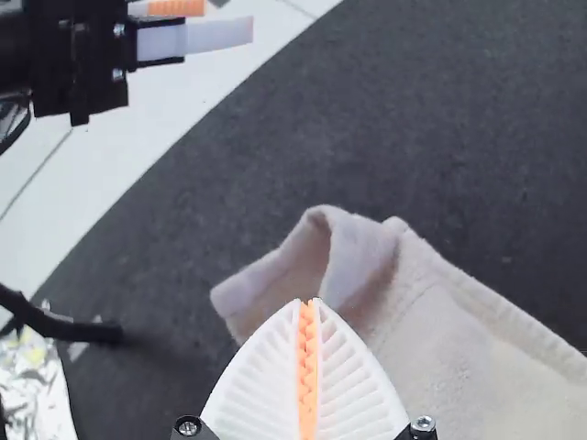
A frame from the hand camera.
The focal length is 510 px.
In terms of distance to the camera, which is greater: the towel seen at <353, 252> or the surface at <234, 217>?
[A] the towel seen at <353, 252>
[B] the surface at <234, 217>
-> [B] the surface at <234, 217>
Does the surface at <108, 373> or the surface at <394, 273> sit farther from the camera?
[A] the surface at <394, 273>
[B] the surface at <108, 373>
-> [B] the surface at <108, 373>
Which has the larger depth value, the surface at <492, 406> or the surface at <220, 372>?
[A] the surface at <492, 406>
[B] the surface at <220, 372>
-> [B] the surface at <220, 372>
